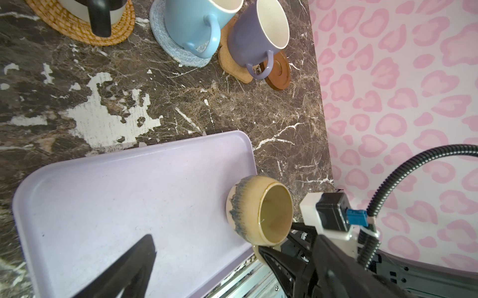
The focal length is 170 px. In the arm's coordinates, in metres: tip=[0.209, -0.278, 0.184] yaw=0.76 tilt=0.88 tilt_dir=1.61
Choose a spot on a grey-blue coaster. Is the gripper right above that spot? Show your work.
Grey-blue coaster: pixel (183, 56)
Where the gripper would land: (150, 205)
Error right in the picture ≈ 0.031 m
Error up in the picture ≈ 0.216 m
Picture right, in the arm's axes = (cos(yaw), sin(yaw)) = (cos(0.76), sin(0.76)) = (0.725, 0.689)
Picture up, in the arm's axes = (-sin(yaw), cos(yaw)) = (-0.689, 0.725)
Move = error right × picture right + error up × picture up = 0.031 × (0.725, 0.689) + 0.216 × (-0.689, 0.725) = (-0.126, 0.178) m
New position = tip + move = (0.209, -0.278) + (-0.126, 0.178) = (0.083, -0.100) m
Distance to move = √((-0.126)² + 0.178²) = 0.218 m
Lined up (within 0.02 m)? 0.218 ≥ 0.02, so no
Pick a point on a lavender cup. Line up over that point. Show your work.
Lavender cup: pixel (259, 33)
Where the gripper would land: (150, 205)
Error right in the picture ≈ 0.122 m
Error up in the picture ≈ 0.248 m
Picture right, in the arm's axes = (cos(yaw), sin(yaw)) = (cos(0.76), sin(0.76)) = (0.725, 0.689)
Picture up, in the arm's axes = (-sin(yaw), cos(yaw)) = (-0.689, 0.725)
Move = error right × picture right + error up × picture up = 0.122 × (0.725, 0.689) + 0.248 × (-0.689, 0.725) = (-0.082, 0.264) m
New position = tip + move = (0.209, -0.278) + (-0.082, 0.264) = (0.127, -0.014) m
Distance to move = √((-0.082)² + 0.264²) = 0.276 m
Already lined up (within 0.02 m)? 0.276 ≥ 0.02, so no
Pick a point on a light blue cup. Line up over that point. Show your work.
Light blue cup: pixel (195, 19)
Where the gripper would land: (150, 205)
Error right in the picture ≈ 0.016 m
Error up in the picture ≈ 0.215 m
Picture right, in the arm's axes = (cos(yaw), sin(yaw)) = (cos(0.76), sin(0.76)) = (0.725, 0.689)
Picture up, in the arm's axes = (-sin(yaw), cos(yaw)) = (-0.689, 0.725)
Move = error right × picture right + error up × picture up = 0.016 × (0.725, 0.689) + 0.215 × (-0.689, 0.725) = (-0.137, 0.167) m
New position = tip + move = (0.209, -0.278) + (-0.137, 0.167) = (0.072, -0.111) m
Distance to move = √((-0.137)² + 0.167²) = 0.216 m
Already lined up (within 0.02 m)? 0.216 ≥ 0.02, so no
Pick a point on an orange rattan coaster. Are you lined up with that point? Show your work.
Orange rattan coaster: pixel (78, 26)
Where the gripper would land: (150, 205)
Error right in the picture ≈ -0.093 m
Error up in the picture ≈ 0.199 m
Picture right, in the arm's axes = (cos(yaw), sin(yaw)) = (cos(0.76), sin(0.76)) = (0.725, 0.689)
Picture up, in the arm's axes = (-sin(yaw), cos(yaw)) = (-0.689, 0.725)
Move = error right × picture right + error up × picture up = -0.093 × (0.725, 0.689) + 0.199 × (-0.689, 0.725) = (-0.205, 0.080) m
New position = tip + move = (0.209, -0.278) + (-0.205, 0.080) = (0.004, -0.198) m
Distance to move = √((-0.205)² + 0.080²) = 0.220 m
Lined up (within 0.02 m)? 0.220 ≥ 0.02, so no
